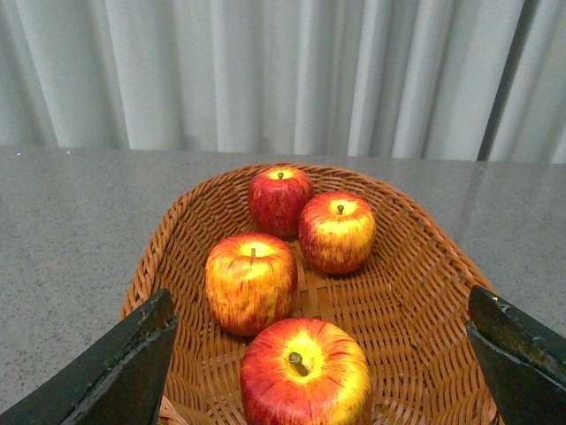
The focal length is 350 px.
Checking: how far is point column 477, row 197 from my camera right now, in cm? Use a full sentence.
Point column 477, row 197 has a depth from the camera of 51.2 cm.

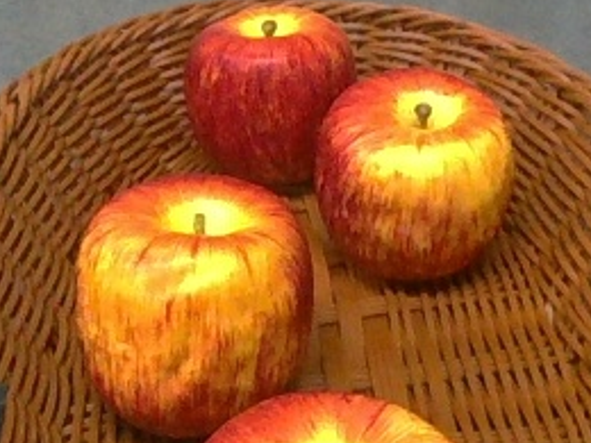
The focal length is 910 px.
Checking: how far is point column 198, row 71 from my camera right now, in cm? Use a full sentence.
Point column 198, row 71 has a depth from the camera of 34.8 cm.

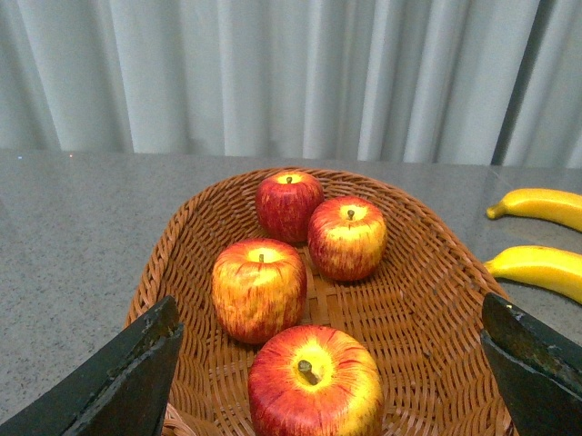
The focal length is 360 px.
Checking: how far is point column 457, row 288 from my camera right now, in cm? Use a full sentence.
Point column 457, row 288 has a depth from the camera of 26.9 cm.

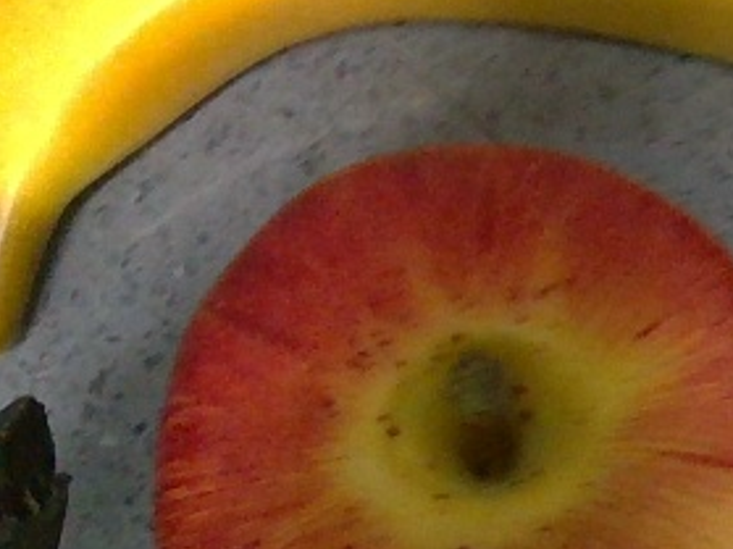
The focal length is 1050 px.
Checking: how far is the loose apple seen at column 487, row 463 from my camera right now, in cm? Use a full sentence.
The loose apple seen at column 487, row 463 has a depth from the camera of 9.8 cm.

